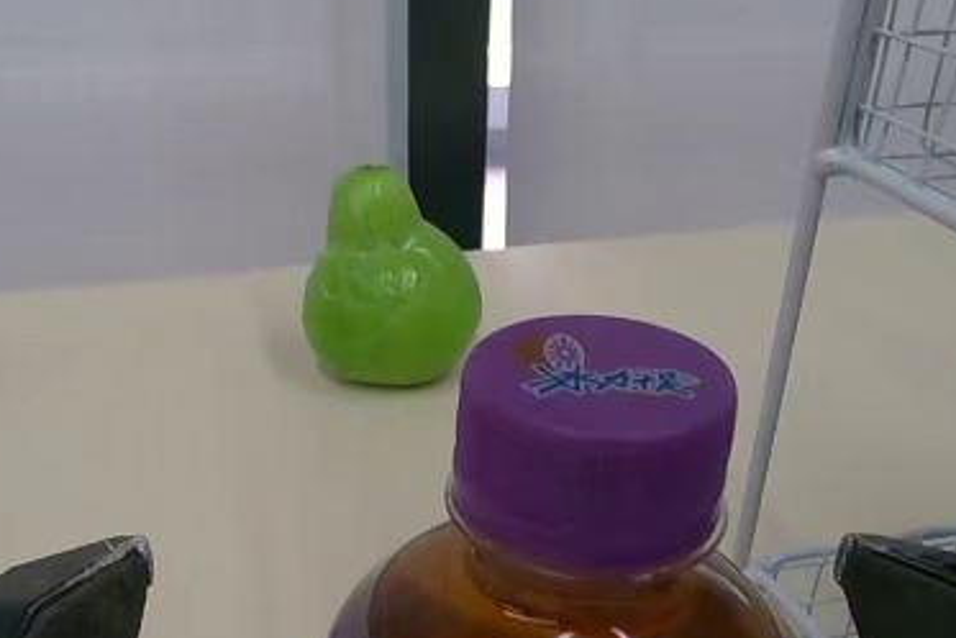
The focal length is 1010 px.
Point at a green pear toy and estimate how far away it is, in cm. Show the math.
Location: (390, 303)
Edge pixels: (370, 384), (419, 209)
Apparent size = sqrt((419 - 370)**2 + (384 - 209)**2) = 182 px
True size ~ 7.4 cm
Depth = focal length * true size / apparent size = 1010 * 7.4 / 182 = 41.1 cm
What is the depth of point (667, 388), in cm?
9.7
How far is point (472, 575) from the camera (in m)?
0.107
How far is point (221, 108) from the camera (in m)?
0.638
